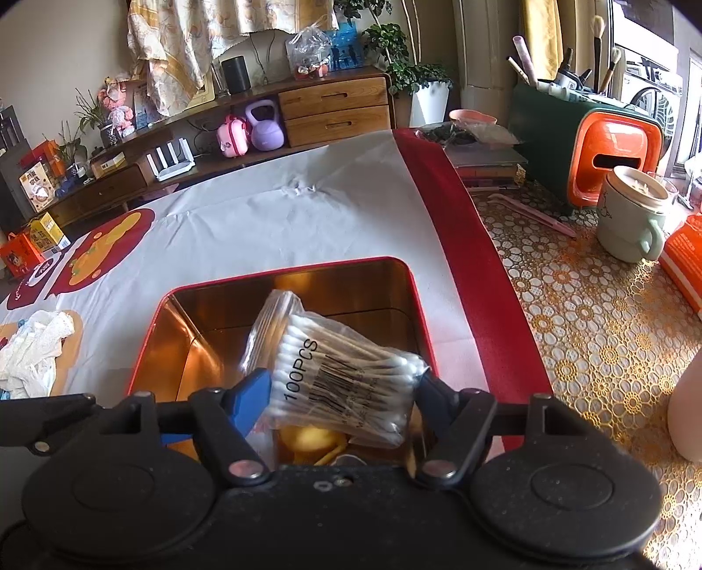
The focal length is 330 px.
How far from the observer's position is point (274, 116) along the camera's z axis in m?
1.40

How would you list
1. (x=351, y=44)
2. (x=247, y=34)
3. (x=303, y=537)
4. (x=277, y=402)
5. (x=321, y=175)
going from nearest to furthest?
(x=303, y=537)
(x=277, y=402)
(x=321, y=175)
(x=247, y=34)
(x=351, y=44)

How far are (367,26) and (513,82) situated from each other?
2.589 feet

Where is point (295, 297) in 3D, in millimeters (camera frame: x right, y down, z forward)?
(-25, -1, 164)

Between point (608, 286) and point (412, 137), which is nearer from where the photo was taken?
point (608, 286)

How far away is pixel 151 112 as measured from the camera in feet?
4.77

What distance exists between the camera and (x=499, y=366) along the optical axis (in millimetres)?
209

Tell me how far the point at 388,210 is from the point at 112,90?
203.6cm

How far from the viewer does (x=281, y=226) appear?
0.38 metres

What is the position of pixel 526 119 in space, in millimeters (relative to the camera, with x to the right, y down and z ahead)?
(220, -218, 310)

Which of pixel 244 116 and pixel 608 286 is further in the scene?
pixel 244 116

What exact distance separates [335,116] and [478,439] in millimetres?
1599

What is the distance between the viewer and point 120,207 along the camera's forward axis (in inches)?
65.11

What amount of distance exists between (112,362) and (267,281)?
201mm

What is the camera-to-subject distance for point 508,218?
0.33 m

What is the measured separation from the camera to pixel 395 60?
4.217 ft

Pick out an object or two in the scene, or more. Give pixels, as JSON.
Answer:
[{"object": "green mug", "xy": [632, 215]}, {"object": "green-and-orange holder", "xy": [614, 149]}]

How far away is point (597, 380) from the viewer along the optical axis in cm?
18.6
